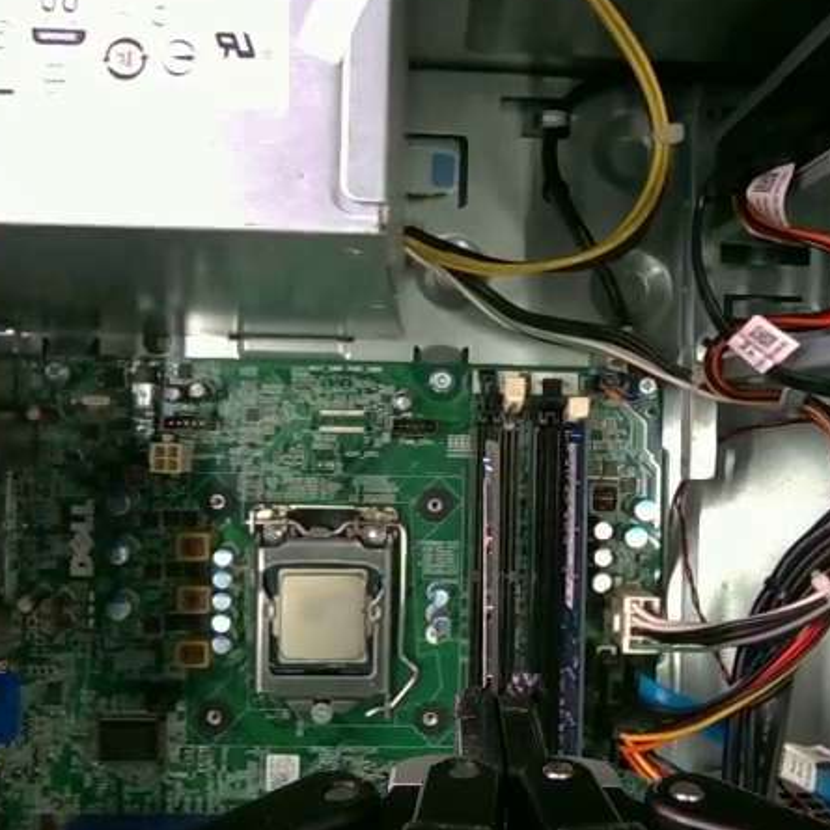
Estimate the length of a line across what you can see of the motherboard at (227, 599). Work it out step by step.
Real size ≈ 20.8 cm
Opposite edges: (8, 604), (612, 593)
Size in pixels = √((612 − 8)² + (604 − 593)²) = 604 px
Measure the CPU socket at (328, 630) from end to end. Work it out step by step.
Real size ≈ 6.6 cm
Opposite edges: (328, 508), (328, 700)
Size in pixels = 700 − 508 = 192 px
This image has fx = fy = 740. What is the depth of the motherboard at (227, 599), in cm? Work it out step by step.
Distance from the camera = focal length × real size / size in pixels = 740 × 20.8 / 604 = 25.5 cm
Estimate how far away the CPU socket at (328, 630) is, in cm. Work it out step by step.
Distance from the camera = focal length × real size / size in pixels = 740 × 6.6 / 192 = 25.4 cm
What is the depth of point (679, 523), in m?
0.27
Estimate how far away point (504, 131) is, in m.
0.27
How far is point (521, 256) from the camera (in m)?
0.27
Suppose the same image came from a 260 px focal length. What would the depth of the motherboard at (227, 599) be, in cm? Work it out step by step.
Distance from the camera = focal length × real size / size in pixels = 260 × 20.8 / 604 = 9.0 cm
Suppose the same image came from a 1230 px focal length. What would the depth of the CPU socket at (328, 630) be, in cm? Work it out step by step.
Distance from the camera = focal length × real size / size in pixels = 1230 × 6.6 / 192 = 42.3 cm
